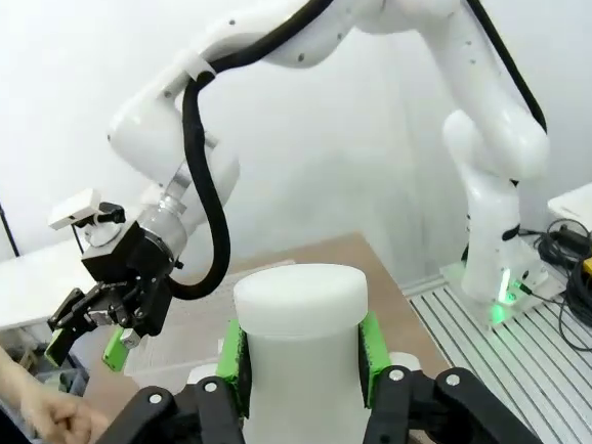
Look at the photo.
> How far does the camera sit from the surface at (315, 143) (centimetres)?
Somewhere near 126.5 cm.
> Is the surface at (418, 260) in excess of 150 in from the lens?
nope
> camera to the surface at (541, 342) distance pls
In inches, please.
About 23.2 in.
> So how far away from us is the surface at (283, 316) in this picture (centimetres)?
I'd say 11.7 cm.
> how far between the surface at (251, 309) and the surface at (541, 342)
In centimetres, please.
Approximately 71.3 cm.
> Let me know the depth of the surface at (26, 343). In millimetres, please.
About 2216 mm from the camera.
